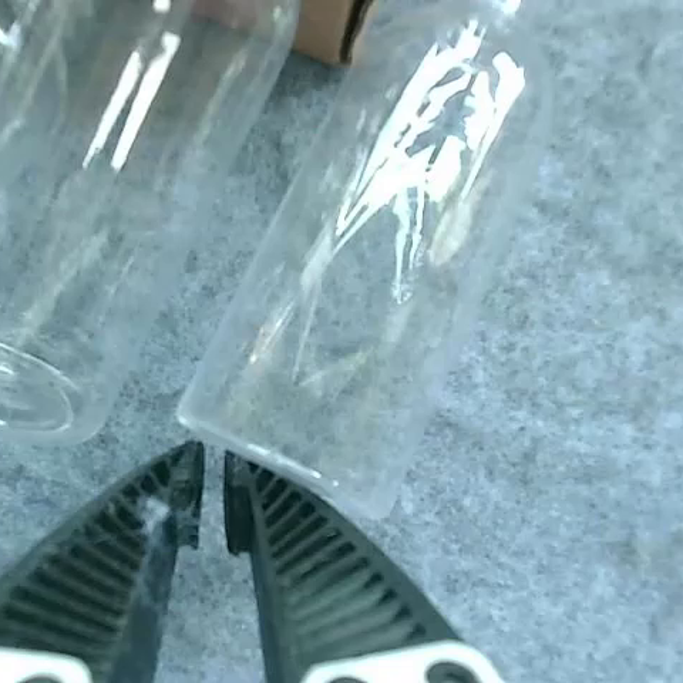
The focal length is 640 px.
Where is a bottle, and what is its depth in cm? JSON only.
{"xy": [325, 362], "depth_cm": 13.9}
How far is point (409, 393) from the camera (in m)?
0.139
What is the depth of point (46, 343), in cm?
13.9
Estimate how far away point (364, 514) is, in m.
0.135
